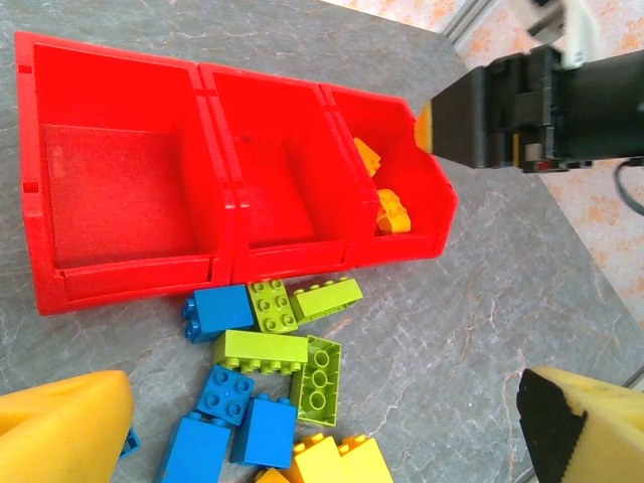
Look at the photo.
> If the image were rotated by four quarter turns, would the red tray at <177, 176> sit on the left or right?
left
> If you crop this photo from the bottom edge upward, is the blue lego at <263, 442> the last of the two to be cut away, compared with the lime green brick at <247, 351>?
no
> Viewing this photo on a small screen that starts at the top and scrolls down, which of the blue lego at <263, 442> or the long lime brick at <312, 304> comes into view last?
the blue lego
